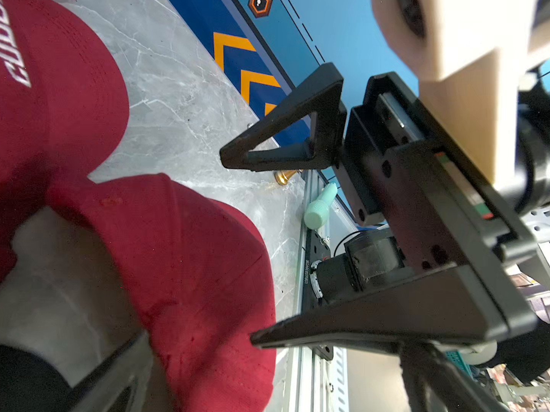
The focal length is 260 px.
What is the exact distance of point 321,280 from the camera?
0.396 m

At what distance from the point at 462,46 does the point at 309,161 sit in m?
0.121

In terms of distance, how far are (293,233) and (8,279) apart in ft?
1.136

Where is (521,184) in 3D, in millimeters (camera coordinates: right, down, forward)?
(113, -9, 115)

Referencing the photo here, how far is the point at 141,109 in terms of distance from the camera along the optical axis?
27.9 cm

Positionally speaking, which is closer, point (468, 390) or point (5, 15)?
point (468, 390)

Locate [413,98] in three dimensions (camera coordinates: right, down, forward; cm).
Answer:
(6.7, -4.9, 12.2)

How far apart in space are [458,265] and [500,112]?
0.047m

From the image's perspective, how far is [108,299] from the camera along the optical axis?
18.6 centimetres

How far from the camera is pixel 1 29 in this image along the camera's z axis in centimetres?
13.5

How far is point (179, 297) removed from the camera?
0.108 metres

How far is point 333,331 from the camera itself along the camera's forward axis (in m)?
0.091

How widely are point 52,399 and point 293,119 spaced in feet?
0.630

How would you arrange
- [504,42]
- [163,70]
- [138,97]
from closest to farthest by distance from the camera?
[504,42]
[138,97]
[163,70]

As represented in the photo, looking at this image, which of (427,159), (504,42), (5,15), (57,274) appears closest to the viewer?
(504,42)

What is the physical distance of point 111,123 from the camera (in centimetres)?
22.4

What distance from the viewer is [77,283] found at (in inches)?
6.87

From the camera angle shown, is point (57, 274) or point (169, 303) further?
point (57, 274)

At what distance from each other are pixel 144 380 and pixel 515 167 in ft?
0.560

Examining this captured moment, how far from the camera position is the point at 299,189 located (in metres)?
0.540

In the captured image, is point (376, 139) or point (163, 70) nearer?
point (376, 139)

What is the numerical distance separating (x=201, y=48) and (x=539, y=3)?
0.485m

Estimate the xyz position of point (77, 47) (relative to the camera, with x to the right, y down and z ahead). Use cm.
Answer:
(-15.9, -11.9, 20.4)
